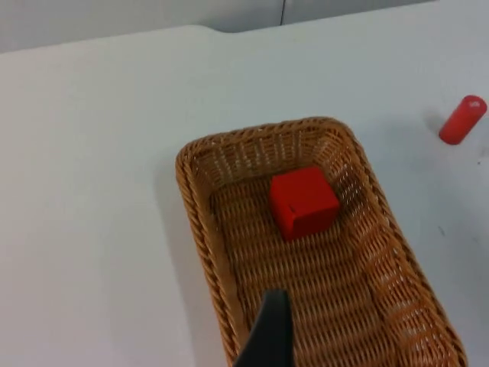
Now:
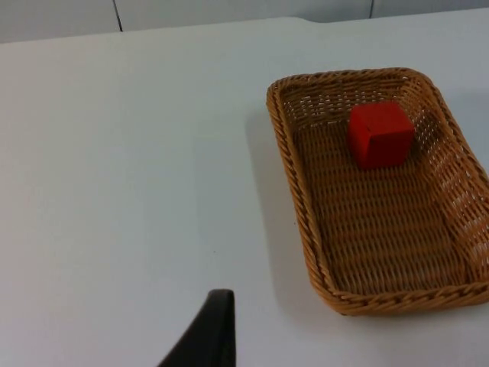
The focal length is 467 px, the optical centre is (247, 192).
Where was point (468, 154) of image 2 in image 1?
[395, 230]
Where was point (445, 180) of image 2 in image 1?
[371, 252]
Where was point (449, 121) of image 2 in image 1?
[373, 185]
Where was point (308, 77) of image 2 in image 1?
[221, 137]
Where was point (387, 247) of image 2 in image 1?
[318, 338]
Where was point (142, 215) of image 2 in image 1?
[43, 328]
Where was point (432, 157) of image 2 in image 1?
[357, 222]
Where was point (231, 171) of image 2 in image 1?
[144, 252]
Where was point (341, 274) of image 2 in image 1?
out of view
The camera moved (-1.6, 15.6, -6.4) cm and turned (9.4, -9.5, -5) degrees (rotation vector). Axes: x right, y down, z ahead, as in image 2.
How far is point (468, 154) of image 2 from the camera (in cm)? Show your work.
In image 1: (395, 230)
Lens distortion: small
With the camera's turn undone = (395, 230) rotated by (-9.4, 9.5, 5) degrees = (484, 333)
Disparity in y = 333 − 154 = 179 px
Pixels from centre = 333 − 192 = 141 px
Depth = (focal length × move down − pixels from centre × move ahead) ÷ disparity = (467 × 15.6 − 141 × (-6.4)) ÷ 179 = (7285.2 − (-902.4)) ÷ 179 = 8187.6 ÷ 179 = 45.7 cm
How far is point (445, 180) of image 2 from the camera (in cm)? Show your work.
In image 1: (371, 252)
Lens distortion: small
With the camera's turn undone = (371, 252) rotated by (-9.4, 9.5, 5) degrees = (455, 354)
Disparity in y = 354 − 180 = 174 px
Pixels from centre = 354 − 192 = 162 px
Depth = (focal length × move down − pixels from centre × move ahead) ÷ disparity = (467 × 15.6 − 162 × (-6.4)) ÷ 174 = (7285.2 − (-1036.8)) ÷ 174 = 8322 ÷ 174 = 47.8 cm
